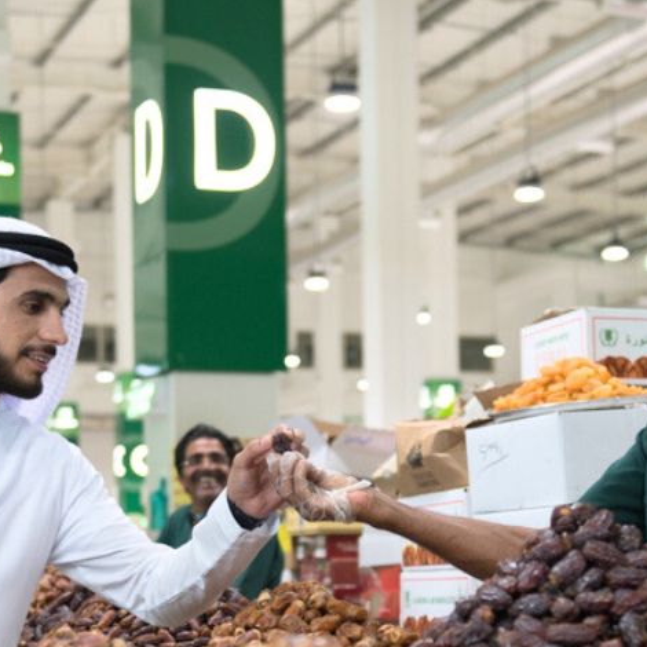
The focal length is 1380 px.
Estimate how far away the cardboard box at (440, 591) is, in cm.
558.6
